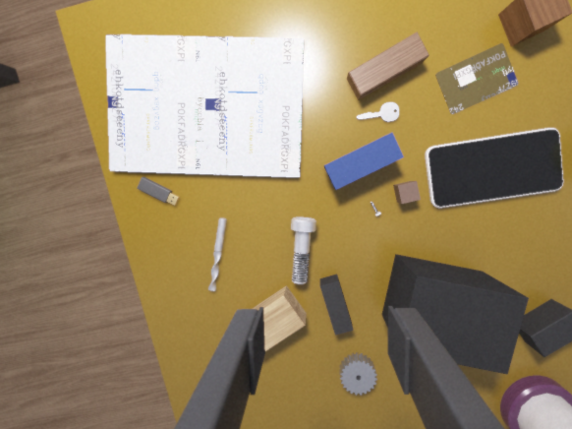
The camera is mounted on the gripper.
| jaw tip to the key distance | 30 centimetres. |
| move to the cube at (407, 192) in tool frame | Right by 11 centimetres; up by 4 centimetres; forward by 24 centimetres. |
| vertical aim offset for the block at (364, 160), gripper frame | Up by 7 centimetres. |
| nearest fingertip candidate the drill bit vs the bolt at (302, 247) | The bolt. |
